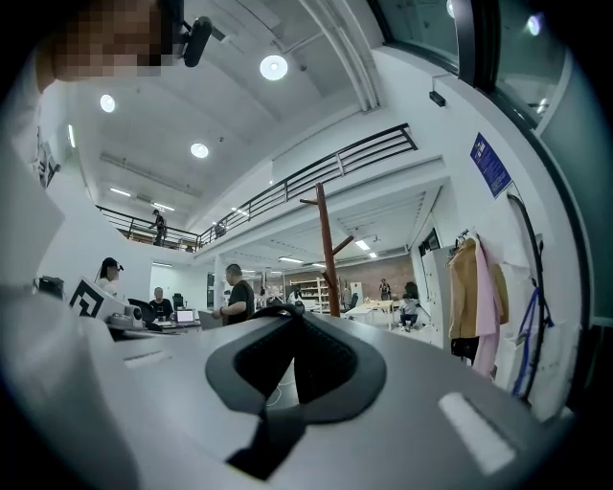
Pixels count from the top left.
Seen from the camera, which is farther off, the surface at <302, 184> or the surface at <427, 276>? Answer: surface at <302, 184>
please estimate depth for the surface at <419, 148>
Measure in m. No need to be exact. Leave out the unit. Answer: 1.8
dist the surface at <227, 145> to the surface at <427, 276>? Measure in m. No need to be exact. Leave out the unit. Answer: 6.4
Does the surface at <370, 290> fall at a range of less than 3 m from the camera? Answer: no
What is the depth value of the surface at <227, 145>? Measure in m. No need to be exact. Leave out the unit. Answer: 4.0
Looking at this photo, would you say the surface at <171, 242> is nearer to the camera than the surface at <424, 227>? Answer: no
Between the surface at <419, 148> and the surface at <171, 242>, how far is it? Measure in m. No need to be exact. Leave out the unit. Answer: 8.5
